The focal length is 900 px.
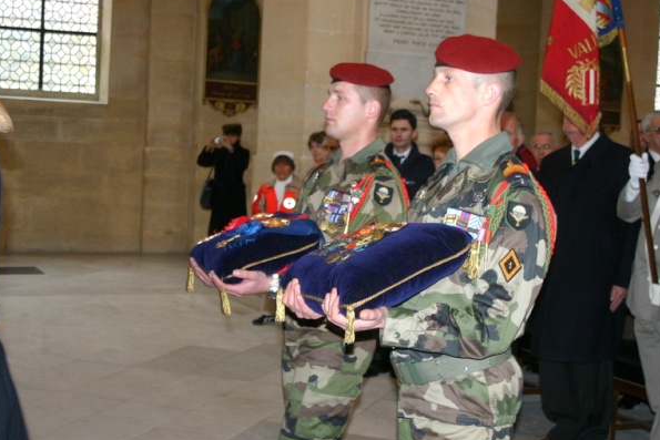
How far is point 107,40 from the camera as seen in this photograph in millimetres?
14326

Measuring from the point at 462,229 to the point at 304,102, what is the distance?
19.9 feet

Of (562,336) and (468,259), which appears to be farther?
(562,336)

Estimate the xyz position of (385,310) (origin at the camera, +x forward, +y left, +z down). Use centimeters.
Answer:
(244, -15, 25)

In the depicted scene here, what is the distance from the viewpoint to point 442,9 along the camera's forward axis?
338 inches

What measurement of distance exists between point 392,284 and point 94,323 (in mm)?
6785

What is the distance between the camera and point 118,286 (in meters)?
10.9

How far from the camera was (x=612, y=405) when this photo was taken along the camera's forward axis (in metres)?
5.53

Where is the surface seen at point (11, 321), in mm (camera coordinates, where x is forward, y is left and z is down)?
(8459, 2938, 943)

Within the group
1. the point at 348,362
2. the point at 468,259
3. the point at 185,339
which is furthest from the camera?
the point at 185,339

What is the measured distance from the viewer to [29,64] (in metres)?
14.4

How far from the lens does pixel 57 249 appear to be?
553 inches

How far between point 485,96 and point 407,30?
235 inches

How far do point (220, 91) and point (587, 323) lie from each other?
9.85m

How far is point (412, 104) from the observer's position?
8576 mm

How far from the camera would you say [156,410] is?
19.2ft

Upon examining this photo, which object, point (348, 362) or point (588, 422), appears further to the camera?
point (588, 422)

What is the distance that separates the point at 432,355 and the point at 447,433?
0.75ft

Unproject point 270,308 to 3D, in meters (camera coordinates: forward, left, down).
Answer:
(8.64, 0.57, 0.85)

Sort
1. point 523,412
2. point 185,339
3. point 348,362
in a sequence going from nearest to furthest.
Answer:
point 348,362 < point 523,412 < point 185,339

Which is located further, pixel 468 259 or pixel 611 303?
pixel 611 303

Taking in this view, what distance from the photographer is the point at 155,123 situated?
1418 cm

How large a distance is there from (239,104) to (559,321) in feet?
31.7
